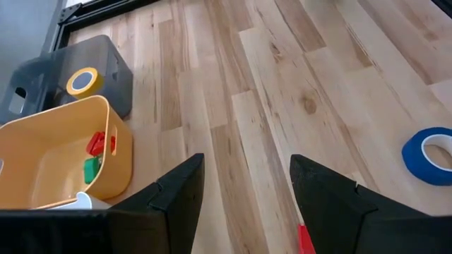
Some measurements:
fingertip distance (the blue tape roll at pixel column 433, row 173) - 26 centimeters
